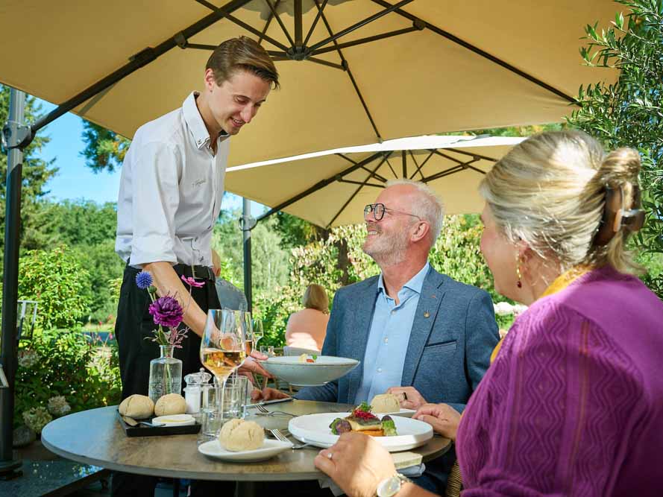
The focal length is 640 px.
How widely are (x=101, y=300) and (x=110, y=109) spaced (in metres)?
10.5

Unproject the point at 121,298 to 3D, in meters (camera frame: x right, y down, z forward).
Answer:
(-0.78, 0.19, 2.37)

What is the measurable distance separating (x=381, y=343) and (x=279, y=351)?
0.63 meters

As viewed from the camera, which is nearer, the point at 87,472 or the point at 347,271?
the point at 87,472

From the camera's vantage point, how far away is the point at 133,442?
4.93 ft

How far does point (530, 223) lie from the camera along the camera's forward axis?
127 cm

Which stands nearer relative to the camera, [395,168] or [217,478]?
[217,478]

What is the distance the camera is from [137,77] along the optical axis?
404cm

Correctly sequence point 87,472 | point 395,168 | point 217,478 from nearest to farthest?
point 217,478, point 87,472, point 395,168

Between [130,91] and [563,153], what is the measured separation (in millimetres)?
3421

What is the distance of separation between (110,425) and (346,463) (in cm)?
74

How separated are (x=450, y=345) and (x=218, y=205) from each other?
3.81 feet

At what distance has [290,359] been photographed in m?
2.09

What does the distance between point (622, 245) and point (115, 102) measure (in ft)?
11.8

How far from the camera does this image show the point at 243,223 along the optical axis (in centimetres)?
684

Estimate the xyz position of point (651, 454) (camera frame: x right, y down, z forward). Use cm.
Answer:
(51, 33, 102)

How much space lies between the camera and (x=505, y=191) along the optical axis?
1.31 metres

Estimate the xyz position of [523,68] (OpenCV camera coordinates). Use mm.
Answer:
(1231, -1160, 4118)

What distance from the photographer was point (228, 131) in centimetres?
264

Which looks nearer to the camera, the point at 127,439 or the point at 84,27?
the point at 127,439

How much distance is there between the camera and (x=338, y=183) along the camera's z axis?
7.35 metres

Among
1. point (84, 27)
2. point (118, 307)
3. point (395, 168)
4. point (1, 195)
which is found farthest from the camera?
point (1, 195)

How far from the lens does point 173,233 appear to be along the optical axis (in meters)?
2.35
